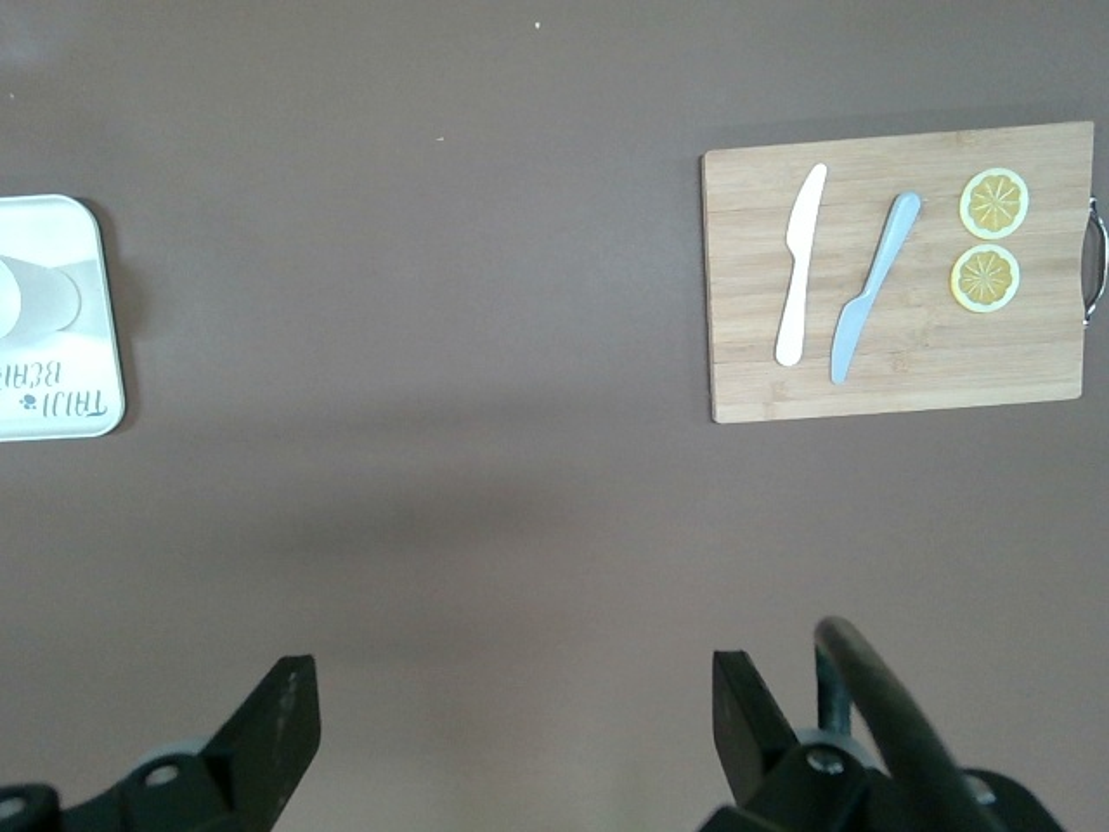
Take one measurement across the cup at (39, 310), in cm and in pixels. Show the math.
True size ≈ 6.0 cm
Opposite edges: (39, 266), (39, 335)
Size in the image = 335 - 266 = 69 px
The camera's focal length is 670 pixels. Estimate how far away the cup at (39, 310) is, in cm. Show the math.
Depth = focal length * true size / size in the image = 670 * 6.0 / 69 = 58.3 cm
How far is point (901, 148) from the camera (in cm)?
56.7
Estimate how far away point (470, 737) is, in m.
0.669
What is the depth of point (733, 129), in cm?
58.1
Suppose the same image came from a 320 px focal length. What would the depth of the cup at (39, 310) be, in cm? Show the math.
Depth = focal length * true size / size in the image = 320 * 6.0 / 69 = 27.8 cm
